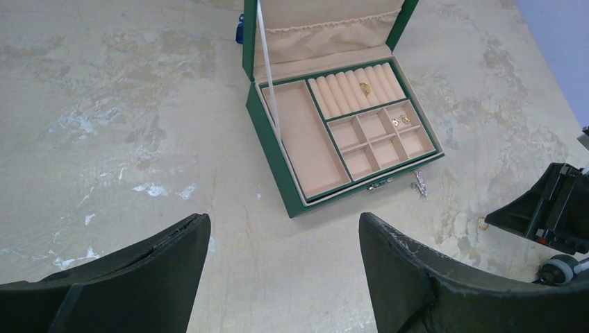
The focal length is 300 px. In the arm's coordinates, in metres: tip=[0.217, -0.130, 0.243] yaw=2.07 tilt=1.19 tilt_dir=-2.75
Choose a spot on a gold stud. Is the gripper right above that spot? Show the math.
Gold stud: pixel (364, 86)
Spot straight below the gripper: (241, 253)
Error right in the picture ~ 0.148 m
Error up in the picture ~ 0.222 m
Picture right, in the arm's axes = (cos(yaw), sin(yaw)) = (cos(2.07), sin(2.07)) = (-0.479, 0.878)
Picture up, in the arm's axes = (-sin(yaw), cos(yaw)) = (-0.878, -0.479)
Move = error right * picture right + error up * picture up = 0.148 * (-0.479, 0.878) + 0.222 * (-0.878, -0.479) = (-0.266, 0.024) m
Goal = tip + move = (0.217, -0.130) + (-0.266, 0.024) = (-0.049, -0.106) m
Distance to move = sqrt((-0.266)**2 + 0.024**2) = 0.267 m
Lined up (within 0.02 m)? 0.267 >= 0.02, so no
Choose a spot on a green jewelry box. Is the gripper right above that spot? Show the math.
Green jewelry box: pixel (346, 135)
Spot straight below the gripper: (241, 253)
Error right in the picture ~ 0.125 m
Error up in the picture ~ 0.152 m
Picture right, in the arm's axes = (cos(yaw), sin(yaw)) = (cos(2.07), sin(2.07)) = (-0.479, 0.878)
Picture up, in the arm's axes = (-sin(yaw), cos(yaw)) = (-0.878, -0.479)
Move = error right * picture right + error up * picture up = 0.125 * (-0.479, 0.878) + 0.152 * (-0.878, -0.479) = (-0.193, 0.037) m
Goal = tip + move = (0.217, -0.130) + (-0.193, 0.037) = (0.024, -0.093) m
Distance to move = sqrt((-0.193)**2 + 0.037**2) = 0.197 m
Lined up (within 0.02 m)? 0.197 >= 0.02, so no
